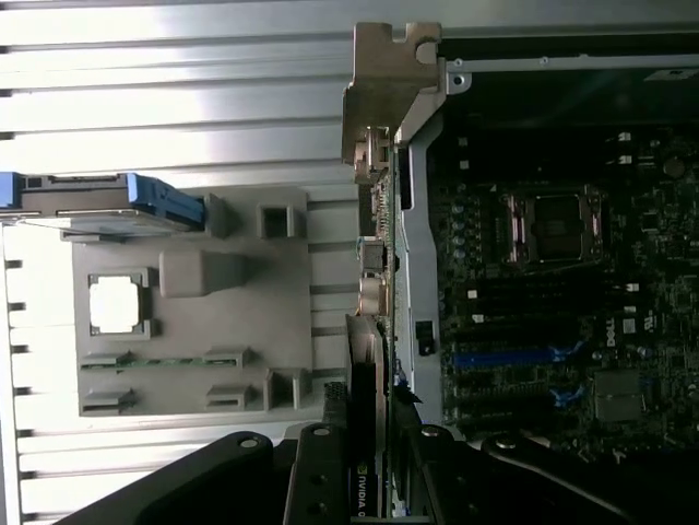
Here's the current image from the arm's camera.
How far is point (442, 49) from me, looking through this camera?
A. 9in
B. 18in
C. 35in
A. 9in
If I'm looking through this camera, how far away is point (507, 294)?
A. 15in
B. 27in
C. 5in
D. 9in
A. 15in
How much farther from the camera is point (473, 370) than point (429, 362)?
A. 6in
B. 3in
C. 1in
A. 6in
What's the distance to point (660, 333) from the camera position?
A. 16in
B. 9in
A. 16in
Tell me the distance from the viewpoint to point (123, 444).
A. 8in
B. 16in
B. 16in
